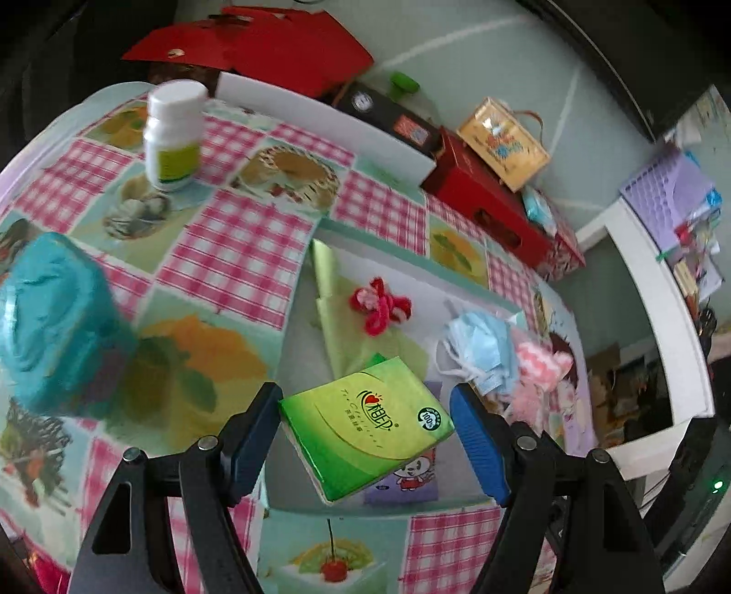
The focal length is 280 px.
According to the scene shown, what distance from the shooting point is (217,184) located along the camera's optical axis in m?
0.235

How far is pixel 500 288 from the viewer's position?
0.392m

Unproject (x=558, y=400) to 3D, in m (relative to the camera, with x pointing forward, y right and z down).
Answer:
(0.354, 0.311, 0.138)

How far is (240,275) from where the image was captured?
209mm

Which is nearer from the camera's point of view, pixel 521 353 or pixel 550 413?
pixel 521 353

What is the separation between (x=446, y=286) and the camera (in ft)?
1.004

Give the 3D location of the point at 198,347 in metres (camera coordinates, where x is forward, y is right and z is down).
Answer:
(0.170, -0.116, 0.023)

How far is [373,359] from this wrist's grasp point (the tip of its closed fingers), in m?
0.065

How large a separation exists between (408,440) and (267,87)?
0.491 metres

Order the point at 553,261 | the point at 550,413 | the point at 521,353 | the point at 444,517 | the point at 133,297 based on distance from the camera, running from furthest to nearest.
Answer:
the point at 553,261, the point at 550,413, the point at 521,353, the point at 444,517, the point at 133,297

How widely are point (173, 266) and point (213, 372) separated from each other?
9.3cm

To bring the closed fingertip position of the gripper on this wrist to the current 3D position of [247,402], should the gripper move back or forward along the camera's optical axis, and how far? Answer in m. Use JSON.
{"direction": "forward", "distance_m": 0.041}

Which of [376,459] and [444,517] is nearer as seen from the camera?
[376,459]

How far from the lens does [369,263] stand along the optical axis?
0.274 metres

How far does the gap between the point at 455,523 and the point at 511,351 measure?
0.173m

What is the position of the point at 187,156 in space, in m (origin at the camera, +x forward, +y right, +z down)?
(0.182, -0.156, -0.140)

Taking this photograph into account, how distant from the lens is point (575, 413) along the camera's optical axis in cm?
35.7

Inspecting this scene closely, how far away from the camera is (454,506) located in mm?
187

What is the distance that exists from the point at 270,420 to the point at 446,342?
0.710 feet

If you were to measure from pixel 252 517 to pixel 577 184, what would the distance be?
3.336ft

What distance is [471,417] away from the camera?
89 millimetres

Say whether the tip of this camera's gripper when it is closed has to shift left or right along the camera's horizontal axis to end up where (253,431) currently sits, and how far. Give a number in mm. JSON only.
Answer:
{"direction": "left", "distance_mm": 36}

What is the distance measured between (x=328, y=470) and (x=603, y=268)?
125.0 centimetres

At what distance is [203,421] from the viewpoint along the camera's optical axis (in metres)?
0.152

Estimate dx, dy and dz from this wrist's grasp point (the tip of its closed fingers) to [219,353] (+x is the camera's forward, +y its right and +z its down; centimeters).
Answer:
(4.5, -10.1, -0.7)

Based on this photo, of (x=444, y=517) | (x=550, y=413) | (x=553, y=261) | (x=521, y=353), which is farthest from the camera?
(x=553, y=261)

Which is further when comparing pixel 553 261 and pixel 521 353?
pixel 553 261
